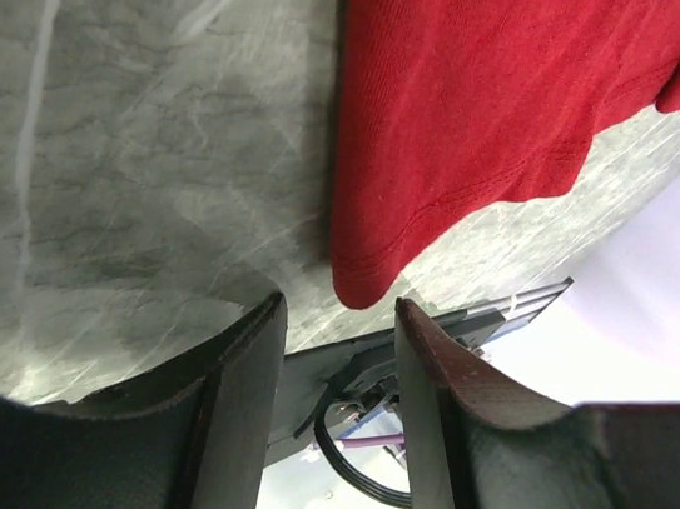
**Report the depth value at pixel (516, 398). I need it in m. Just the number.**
0.074

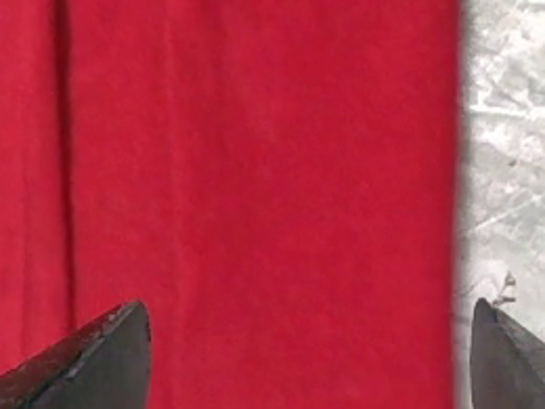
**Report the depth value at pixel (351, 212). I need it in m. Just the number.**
0.278

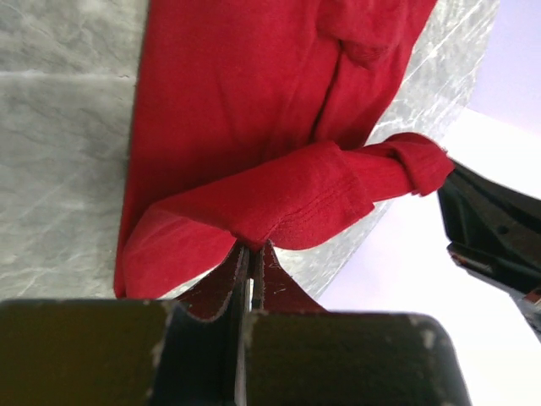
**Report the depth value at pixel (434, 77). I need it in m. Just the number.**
0.439

